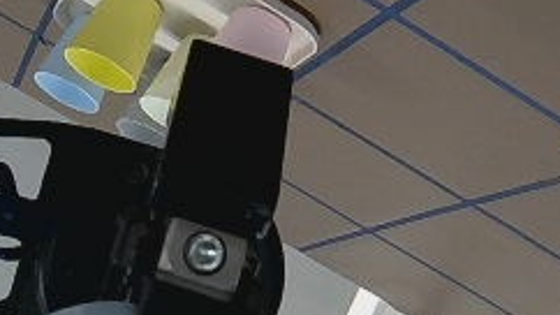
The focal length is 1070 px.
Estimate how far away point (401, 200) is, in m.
1.23
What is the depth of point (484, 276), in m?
1.33
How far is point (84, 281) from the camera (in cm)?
30.8
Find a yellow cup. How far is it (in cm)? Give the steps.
Pixel: (109, 54)
Edge pixels: (91, 18), (147, 55)
Size in the image = √((147 − 91)² + (55 − 18)²) = 67 px
Actual size ≈ 6.4 cm
Depth = focal length × actual size ÷ size in the image = 1070 × 6.4 ÷ 67 = 102.2 cm
